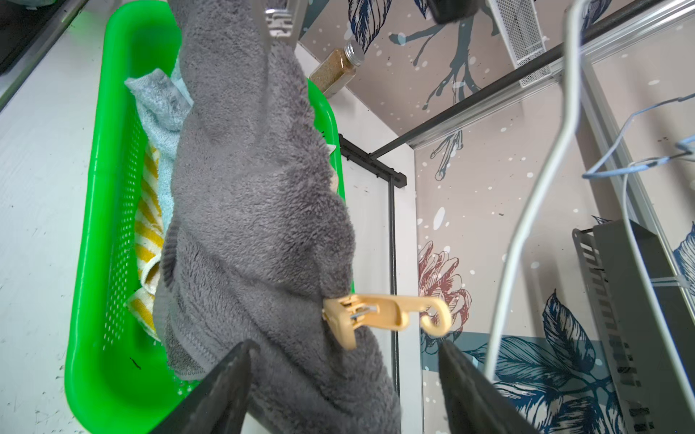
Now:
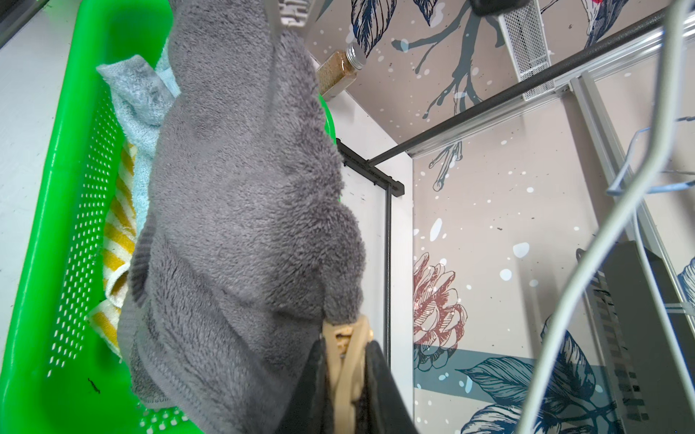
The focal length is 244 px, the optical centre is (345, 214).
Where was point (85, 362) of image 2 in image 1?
[126, 343]
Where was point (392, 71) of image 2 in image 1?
[391, 64]
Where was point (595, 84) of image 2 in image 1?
[592, 67]
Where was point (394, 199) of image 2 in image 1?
[397, 190]
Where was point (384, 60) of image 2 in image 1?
[383, 55]
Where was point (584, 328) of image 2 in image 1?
[584, 305]
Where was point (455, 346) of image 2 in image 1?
[460, 329]
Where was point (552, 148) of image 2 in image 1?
[551, 133]
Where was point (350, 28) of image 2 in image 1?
[348, 24]
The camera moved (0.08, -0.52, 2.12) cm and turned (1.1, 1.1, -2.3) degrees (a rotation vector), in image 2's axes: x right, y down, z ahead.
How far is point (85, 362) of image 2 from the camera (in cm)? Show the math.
In image 1: (126, 343)
Lens distortion: small, but non-square pixels can throw off triangulation
Estimated depth ≈ 20.1 cm
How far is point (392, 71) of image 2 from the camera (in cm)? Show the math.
In image 1: (391, 64)
Lens distortion: small, but non-square pixels can throw off triangulation
Estimated depth ≈ 61.9 cm
